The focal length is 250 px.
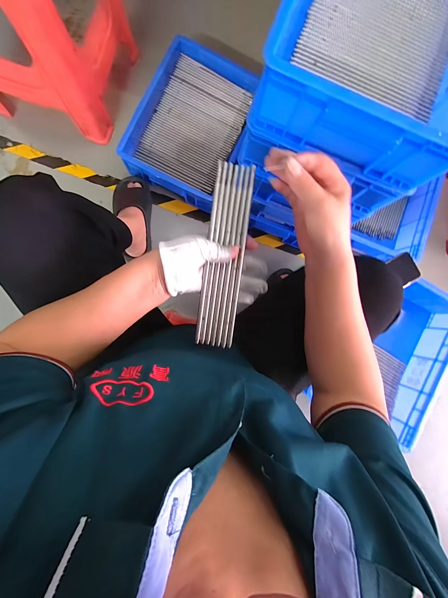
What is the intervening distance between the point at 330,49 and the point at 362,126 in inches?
7.30

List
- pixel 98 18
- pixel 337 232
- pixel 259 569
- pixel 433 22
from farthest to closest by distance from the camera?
pixel 98 18 → pixel 433 22 → pixel 337 232 → pixel 259 569

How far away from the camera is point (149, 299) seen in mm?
321

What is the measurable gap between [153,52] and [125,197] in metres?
0.671

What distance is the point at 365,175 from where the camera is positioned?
0.409 metres

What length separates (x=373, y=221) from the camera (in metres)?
0.810

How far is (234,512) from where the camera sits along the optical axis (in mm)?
159

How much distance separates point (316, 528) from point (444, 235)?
1183mm

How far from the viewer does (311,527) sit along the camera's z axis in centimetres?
14.5

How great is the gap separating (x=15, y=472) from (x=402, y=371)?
0.844 m

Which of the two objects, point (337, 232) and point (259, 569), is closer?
point (259, 569)

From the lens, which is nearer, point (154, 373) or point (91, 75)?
point (154, 373)

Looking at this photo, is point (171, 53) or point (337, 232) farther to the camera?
point (171, 53)

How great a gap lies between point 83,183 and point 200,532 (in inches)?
34.65

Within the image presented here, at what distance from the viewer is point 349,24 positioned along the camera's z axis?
398 mm

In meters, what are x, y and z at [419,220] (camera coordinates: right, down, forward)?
(0.614, -0.245, 0.770)

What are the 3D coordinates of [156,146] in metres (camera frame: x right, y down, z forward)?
(-0.204, -0.457, 0.738)

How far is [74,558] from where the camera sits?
0.104 m

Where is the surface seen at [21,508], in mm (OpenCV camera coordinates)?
(-96, 99, 117)

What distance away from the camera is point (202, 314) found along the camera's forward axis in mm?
360

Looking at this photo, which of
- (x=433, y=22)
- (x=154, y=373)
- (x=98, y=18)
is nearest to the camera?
(x=154, y=373)

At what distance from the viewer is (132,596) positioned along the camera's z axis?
0.098 meters

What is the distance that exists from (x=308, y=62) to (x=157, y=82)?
50.3 centimetres
